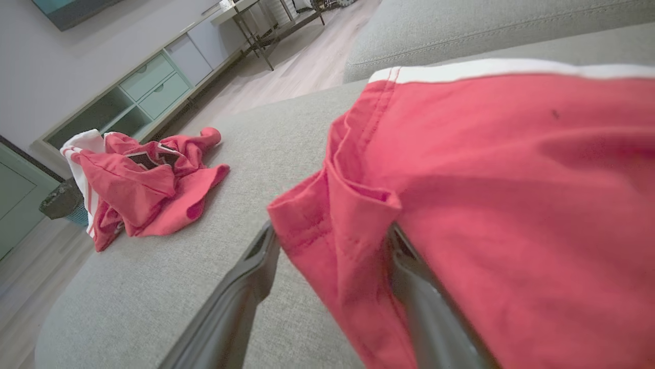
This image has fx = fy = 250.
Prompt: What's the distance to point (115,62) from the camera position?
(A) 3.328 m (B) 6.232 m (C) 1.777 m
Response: (C) 1.777 m

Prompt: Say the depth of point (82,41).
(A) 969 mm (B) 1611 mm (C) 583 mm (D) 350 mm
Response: (B) 1611 mm

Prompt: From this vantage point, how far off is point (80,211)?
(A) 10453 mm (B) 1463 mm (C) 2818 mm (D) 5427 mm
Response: (B) 1463 mm

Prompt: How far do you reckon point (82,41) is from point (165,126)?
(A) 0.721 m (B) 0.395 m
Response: (A) 0.721 m

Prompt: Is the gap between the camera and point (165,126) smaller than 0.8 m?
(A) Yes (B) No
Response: (B) No

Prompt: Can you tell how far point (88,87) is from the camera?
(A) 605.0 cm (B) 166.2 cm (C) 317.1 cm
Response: (B) 166.2 cm

